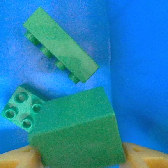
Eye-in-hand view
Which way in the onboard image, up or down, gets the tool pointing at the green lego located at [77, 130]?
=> up
